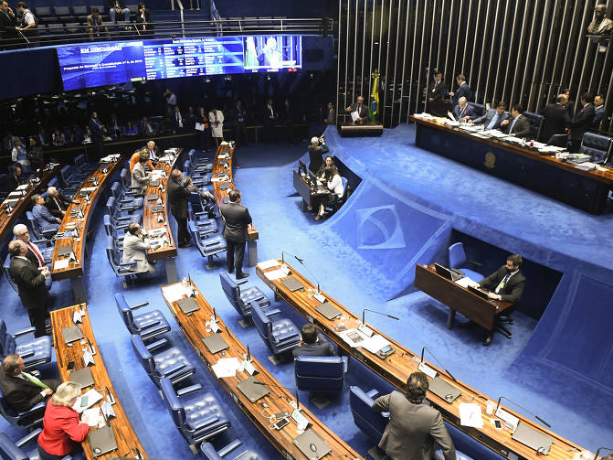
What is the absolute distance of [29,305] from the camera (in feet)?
23.8

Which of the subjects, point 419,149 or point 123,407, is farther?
point 419,149

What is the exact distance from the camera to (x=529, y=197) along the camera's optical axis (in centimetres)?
955

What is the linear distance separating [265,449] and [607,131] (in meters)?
10.1

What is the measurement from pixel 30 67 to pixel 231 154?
5503 mm

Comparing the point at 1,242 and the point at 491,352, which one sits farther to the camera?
the point at 1,242

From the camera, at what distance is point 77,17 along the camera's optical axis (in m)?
15.9

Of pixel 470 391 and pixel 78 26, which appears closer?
pixel 470 391

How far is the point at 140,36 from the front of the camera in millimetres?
14564

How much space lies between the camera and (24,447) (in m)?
5.37

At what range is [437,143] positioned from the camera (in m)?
12.3

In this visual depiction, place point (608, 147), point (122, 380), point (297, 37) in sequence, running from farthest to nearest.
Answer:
point (297, 37) → point (608, 147) → point (122, 380)

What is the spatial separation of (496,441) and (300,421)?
6.41 feet

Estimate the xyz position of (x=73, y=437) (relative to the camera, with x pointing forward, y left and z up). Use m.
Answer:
(4.98, 2.35, -2.09)

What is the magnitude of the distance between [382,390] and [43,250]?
697 centimetres

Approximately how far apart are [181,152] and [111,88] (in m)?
4.50

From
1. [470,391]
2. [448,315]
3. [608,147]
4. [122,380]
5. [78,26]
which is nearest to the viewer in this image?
[470,391]

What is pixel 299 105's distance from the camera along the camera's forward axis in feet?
62.7

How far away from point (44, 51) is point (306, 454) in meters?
11.9

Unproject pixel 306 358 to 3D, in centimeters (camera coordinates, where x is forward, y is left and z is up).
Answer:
(570, 0, -148)

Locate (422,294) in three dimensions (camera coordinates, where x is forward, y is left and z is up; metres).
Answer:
(8.65, -2.02, -1.11)

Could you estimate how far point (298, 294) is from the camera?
7502 millimetres

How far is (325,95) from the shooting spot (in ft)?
62.6
